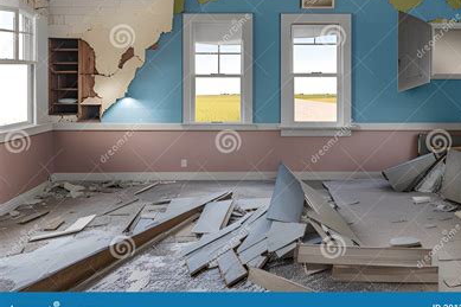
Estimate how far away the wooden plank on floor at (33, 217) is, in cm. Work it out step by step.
Edge pixels: (18, 223), (49, 210)
Actual span ~ 35.6 cm
Apparent span = sqrt((49 - 18)**2 + (223 - 210)**2) = 34 px
Focal length ~ 430 px
Distance from the camera = focal length * actual span / apparent span = 430 * 35.6 / 34 = 450.2 cm
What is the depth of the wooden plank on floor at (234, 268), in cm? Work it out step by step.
Edge pixels: (221, 254), (239, 282)
Actual span ~ 24.8 cm
Apparent span = sqrt((239 - 221)**2 + (282 - 254)**2) = 33 px
Distance from the camera = focal length * actual span / apparent span = 430 * 24.8 / 33 = 323.2 cm
